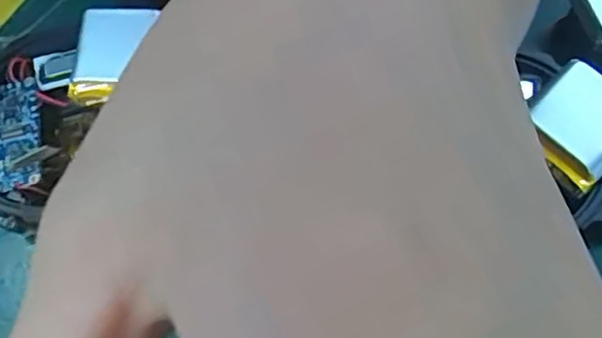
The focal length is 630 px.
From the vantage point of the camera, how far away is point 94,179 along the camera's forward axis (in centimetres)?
8.3

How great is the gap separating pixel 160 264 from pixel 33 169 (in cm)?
8.5

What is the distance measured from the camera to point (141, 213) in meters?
0.070

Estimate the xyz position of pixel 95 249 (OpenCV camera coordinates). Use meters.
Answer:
(-0.023, 0.009, 0.075)

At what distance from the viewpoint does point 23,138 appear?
14.6 cm

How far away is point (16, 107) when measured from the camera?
0.491 feet

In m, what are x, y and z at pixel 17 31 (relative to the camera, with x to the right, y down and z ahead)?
(-0.073, -0.036, 0.167)

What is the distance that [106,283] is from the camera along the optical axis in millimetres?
74

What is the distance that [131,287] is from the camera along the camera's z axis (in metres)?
0.073

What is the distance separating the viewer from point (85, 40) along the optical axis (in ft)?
0.481

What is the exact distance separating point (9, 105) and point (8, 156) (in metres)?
0.013

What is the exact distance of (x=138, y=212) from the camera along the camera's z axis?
7.1 centimetres

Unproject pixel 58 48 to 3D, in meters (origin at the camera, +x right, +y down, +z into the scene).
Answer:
(-0.059, -0.030, 0.158)

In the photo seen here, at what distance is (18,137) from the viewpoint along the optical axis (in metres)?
0.147
